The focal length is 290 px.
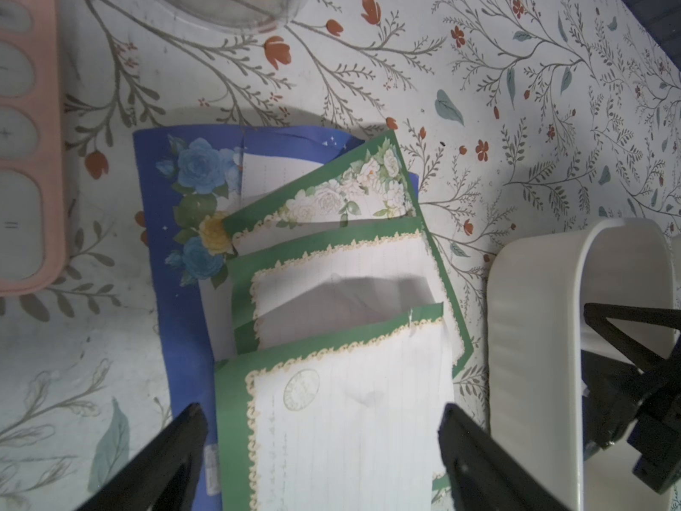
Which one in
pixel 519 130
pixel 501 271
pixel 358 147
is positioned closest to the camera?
pixel 358 147

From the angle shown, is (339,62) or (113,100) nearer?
(113,100)

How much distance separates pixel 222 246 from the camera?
0.13 meters

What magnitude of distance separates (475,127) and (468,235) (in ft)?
0.26

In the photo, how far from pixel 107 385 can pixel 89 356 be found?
0.01 m

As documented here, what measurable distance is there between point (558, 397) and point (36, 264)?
275 mm

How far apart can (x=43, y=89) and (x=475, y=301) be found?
267mm

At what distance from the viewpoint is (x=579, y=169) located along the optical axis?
1.040ft

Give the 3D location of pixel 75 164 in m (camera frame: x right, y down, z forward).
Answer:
(-0.106, -0.034, 0.107)

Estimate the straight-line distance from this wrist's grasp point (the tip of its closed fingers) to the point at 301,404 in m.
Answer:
0.04

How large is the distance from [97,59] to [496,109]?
10.55 inches

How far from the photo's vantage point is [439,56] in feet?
0.69

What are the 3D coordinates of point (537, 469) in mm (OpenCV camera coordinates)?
(131, 135, 202)

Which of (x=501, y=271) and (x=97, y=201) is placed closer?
(x=97, y=201)

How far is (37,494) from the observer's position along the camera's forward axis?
0.334ft

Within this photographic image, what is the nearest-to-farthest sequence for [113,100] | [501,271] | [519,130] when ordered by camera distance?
1. [113,100]
2. [501,271]
3. [519,130]

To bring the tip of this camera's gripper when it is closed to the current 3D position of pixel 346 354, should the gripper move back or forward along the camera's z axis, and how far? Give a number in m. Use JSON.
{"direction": "forward", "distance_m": 0.048}

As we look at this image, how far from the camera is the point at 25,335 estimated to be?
100 millimetres

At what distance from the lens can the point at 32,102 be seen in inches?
3.61

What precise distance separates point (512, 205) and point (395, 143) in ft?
0.45

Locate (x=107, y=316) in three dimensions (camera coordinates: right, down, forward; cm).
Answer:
(-9.8, 2.4, 11.3)

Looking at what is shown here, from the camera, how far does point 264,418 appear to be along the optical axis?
0.411ft

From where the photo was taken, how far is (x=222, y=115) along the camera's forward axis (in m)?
0.14

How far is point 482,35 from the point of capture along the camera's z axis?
236 millimetres

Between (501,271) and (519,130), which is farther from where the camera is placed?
(519,130)

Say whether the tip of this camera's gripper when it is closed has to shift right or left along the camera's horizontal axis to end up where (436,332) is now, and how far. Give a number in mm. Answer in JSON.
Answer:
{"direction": "right", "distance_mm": 62}

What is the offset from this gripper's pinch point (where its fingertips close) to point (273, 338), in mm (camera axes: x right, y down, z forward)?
(-25, -14, 36)
